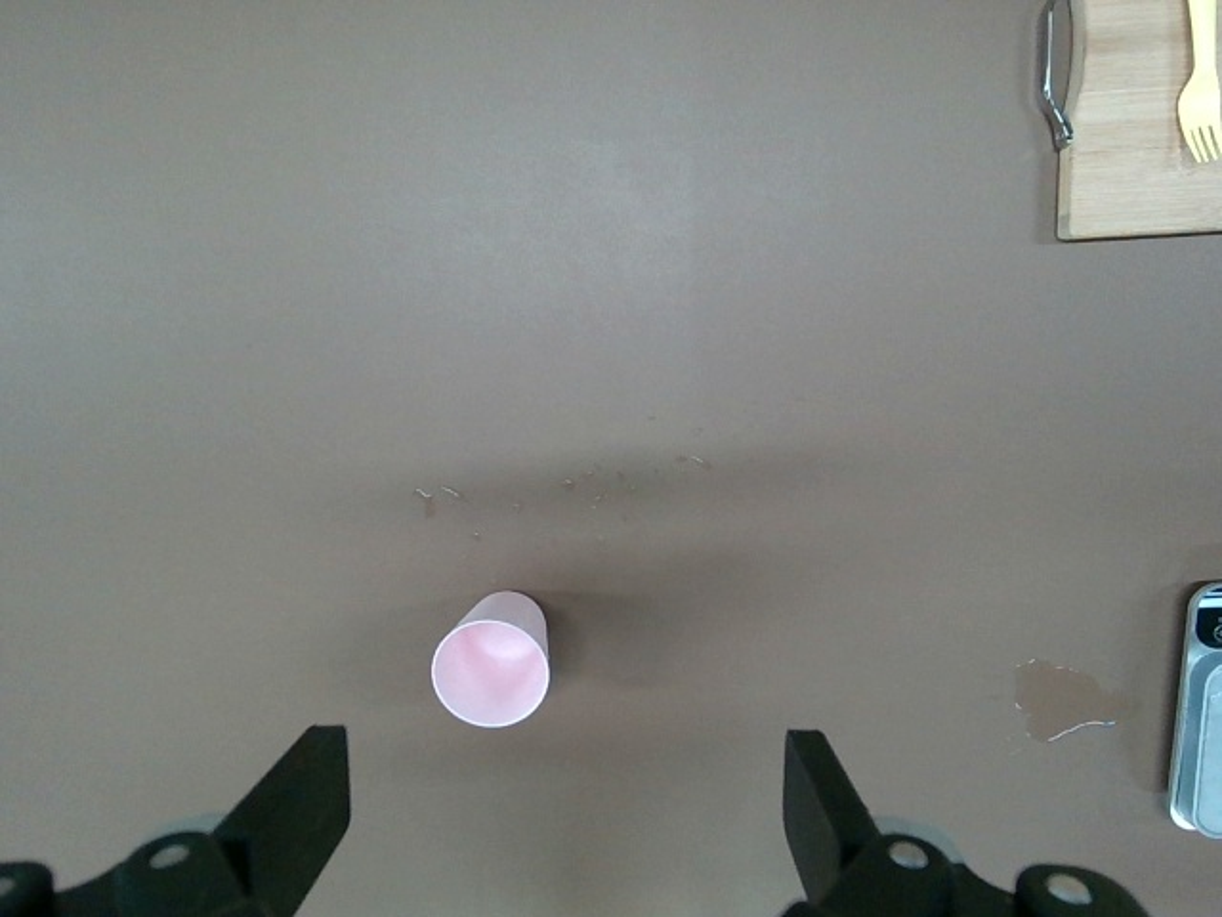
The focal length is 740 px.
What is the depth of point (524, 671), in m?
0.53
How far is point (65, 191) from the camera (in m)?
0.50
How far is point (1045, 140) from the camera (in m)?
0.50
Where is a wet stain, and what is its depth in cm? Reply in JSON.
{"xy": [1062, 702], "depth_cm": 57.4}
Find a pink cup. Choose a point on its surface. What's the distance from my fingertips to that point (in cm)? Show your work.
Where the fingertips would meet: at (570, 746), depth ≈ 16.4 cm
Pink cup: at (489, 663), depth ≈ 54.0 cm
Ahead = object depth - fingertip depth = 54.0 - 16.4 = 37.6 cm
Right of the fingertips ≈ -8.3 cm
Down from the fingertips ≈ 8.2 cm
Total distance = sqrt(ahead^2 + right^2 + down^2) = sqrt(37.6^2 + (-8.3)^2 + 8.2^2) = 39.4 cm
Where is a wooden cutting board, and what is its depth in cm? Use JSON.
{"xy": [1131, 176], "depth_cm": 49.6}
